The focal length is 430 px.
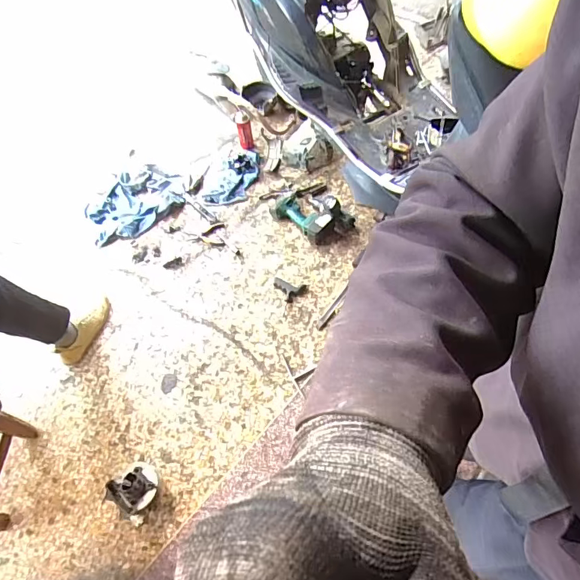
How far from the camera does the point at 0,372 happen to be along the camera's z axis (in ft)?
4.544

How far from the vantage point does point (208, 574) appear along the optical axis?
0.108 meters

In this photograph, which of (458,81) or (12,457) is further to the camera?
(12,457)

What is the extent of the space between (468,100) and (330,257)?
730 mm

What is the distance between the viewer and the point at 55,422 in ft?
4.380

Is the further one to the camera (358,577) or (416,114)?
(416,114)

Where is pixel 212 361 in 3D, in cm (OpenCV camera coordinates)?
(-25.4, 23.5, 141.0)

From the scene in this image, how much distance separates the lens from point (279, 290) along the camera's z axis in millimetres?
1530

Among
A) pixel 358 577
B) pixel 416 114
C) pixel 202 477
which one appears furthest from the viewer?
pixel 416 114

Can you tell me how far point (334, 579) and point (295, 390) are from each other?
1.271 meters

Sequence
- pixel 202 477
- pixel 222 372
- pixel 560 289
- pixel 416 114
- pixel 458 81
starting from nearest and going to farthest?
pixel 560 289, pixel 458 81, pixel 202 477, pixel 222 372, pixel 416 114

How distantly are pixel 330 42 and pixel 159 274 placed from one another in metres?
1.195

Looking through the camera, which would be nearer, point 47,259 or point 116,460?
point 116,460

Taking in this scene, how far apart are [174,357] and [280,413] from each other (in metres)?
0.401

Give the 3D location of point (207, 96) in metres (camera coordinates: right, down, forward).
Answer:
(-0.395, -0.930, 2.063)

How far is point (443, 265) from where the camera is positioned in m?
0.221

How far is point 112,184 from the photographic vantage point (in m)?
1.808

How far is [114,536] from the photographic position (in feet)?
3.822

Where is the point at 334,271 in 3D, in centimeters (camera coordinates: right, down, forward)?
(16.4, -6.9, 158.1)

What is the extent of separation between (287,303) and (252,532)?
141.1 centimetres

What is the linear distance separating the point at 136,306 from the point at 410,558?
1.545 metres

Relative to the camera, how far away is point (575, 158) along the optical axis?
17.0cm

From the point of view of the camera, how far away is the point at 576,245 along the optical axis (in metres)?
0.188
